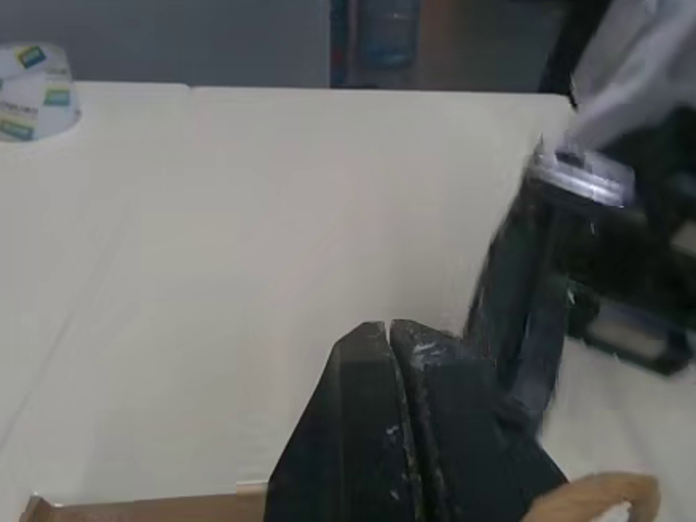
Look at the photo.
What's the camera's distance to the point at (x=58, y=422)? No need to be exact.
approximately 339 mm
For this image, determine the depth of the point at (x=267, y=359). No need to be exact.
approximately 379 mm
Find out if the point at (x=18, y=425) is farther than 200 mm from the camera
(yes/no)
yes
what depth is the point at (x=326, y=428) at
No need to be exact.
approximately 69 mm
